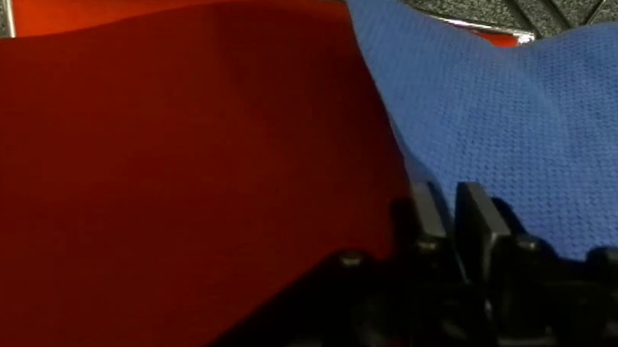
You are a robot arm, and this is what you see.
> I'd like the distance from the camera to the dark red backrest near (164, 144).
240 mm
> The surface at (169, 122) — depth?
250 mm
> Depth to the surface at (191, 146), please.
239 mm
